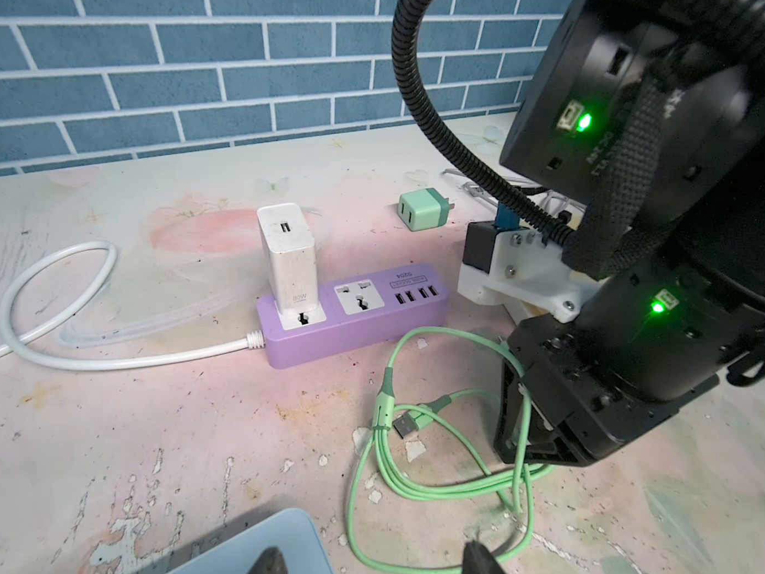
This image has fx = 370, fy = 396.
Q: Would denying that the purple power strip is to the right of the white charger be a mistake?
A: yes
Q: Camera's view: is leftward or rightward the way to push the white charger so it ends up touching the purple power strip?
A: rightward
